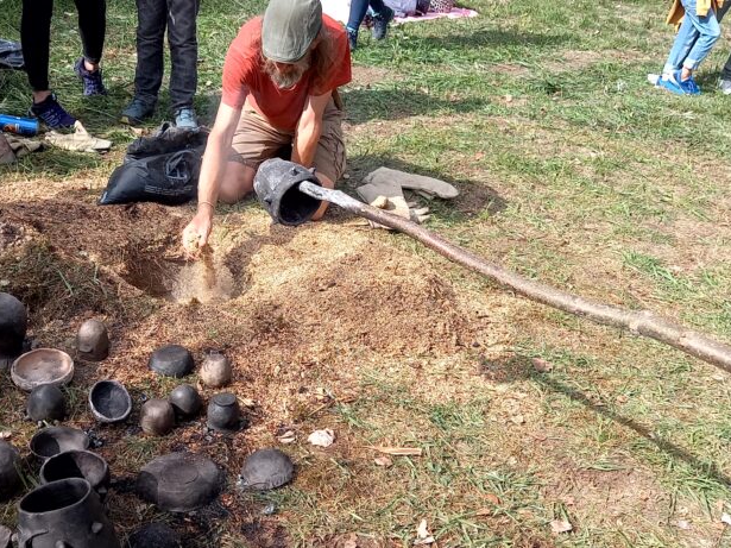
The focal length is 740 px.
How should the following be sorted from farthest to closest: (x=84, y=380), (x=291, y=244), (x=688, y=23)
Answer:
(x=688, y=23), (x=291, y=244), (x=84, y=380)

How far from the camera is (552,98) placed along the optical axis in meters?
7.58

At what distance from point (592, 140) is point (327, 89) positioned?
124 inches

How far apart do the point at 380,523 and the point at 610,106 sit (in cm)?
594

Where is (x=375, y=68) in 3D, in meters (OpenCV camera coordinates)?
(0.10, -2.20, 7.92)

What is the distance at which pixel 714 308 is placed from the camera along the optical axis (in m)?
4.21

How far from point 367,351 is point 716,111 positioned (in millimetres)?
5811

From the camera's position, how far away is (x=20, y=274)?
11.4ft

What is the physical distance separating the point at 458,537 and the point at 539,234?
264 centimetres

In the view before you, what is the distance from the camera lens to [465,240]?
15.3 feet

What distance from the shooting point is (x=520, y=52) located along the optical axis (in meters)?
8.96

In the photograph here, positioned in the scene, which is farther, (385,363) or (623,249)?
(623,249)

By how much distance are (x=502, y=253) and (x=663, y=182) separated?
203 centimetres

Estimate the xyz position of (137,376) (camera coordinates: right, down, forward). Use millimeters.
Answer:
(-993, 445, 3180)

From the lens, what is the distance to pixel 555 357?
3621 millimetres

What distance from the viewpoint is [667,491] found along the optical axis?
116 inches

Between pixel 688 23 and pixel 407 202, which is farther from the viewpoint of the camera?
pixel 688 23

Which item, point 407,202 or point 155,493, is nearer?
point 155,493

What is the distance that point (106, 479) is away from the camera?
2.50 metres

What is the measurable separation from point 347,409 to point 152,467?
0.86 metres

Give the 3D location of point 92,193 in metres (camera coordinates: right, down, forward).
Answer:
(-1.74, -0.52, 4.65)

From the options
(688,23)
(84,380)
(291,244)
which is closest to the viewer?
(84,380)

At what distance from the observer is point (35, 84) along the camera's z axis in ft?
17.7
